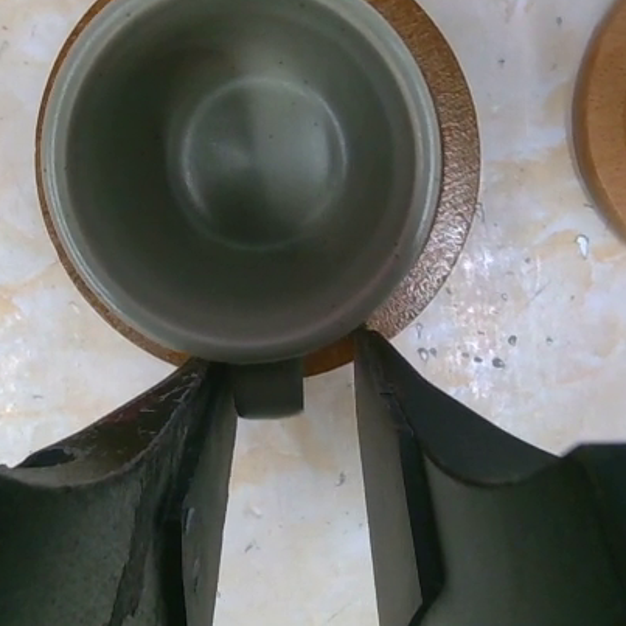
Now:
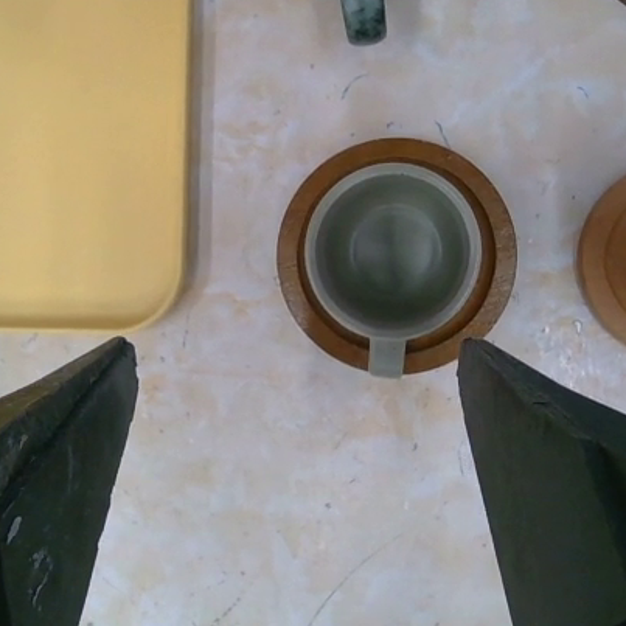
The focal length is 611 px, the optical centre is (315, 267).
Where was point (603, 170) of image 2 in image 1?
out of view
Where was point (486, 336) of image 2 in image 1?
[437, 283]
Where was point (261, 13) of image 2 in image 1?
out of view
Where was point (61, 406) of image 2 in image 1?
on the gripper
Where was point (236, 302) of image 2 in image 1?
out of view
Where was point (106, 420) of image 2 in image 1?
on the gripper
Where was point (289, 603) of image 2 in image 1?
out of view
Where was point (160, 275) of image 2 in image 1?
out of view
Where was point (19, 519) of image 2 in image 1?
on the gripper
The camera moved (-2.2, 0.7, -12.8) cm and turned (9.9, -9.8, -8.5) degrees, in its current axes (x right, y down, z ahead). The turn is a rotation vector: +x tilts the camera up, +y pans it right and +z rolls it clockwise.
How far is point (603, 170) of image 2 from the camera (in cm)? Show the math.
In image 1: out of view, so can't triangulate
Depth ≈ 27.7 cm
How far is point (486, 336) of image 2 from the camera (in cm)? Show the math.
In image 1: (437, 283)
Lens distortion: small
With the camera's turn undone = (437, 283) rotated by (-9.9, 9.8, 8.5) degrees = (543, 421)
Shift in y = 421 - 336 = 85 px
Pixels from centre = 421 - 267 = 154 px
Depth = (focal length · move down - pixels from centre · move ahead) / shift = (611 · 0.7 - 154 · (-12.8)) / 85 = (427.7 - (-1971.2)) / 85 = 2398.9 / 85 = 28.2 cm
